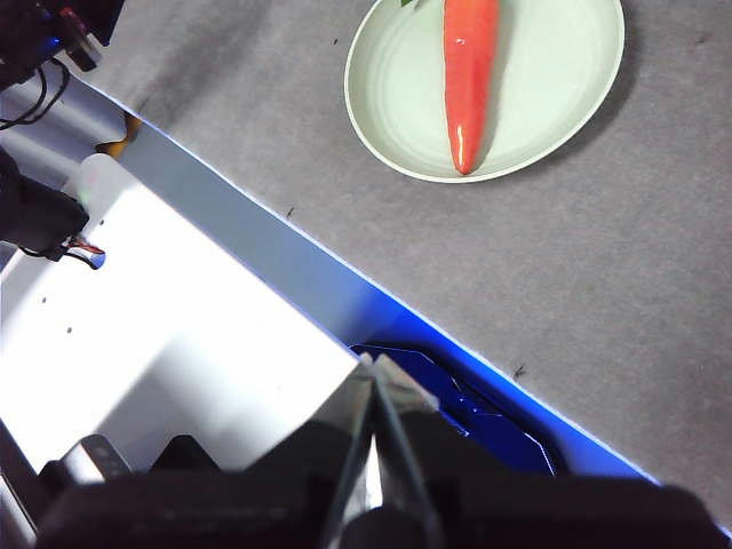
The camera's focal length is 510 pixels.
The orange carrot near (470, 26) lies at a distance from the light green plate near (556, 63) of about 67 mm.
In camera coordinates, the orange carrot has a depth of 367 mm.
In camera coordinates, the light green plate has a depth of 370 mm.
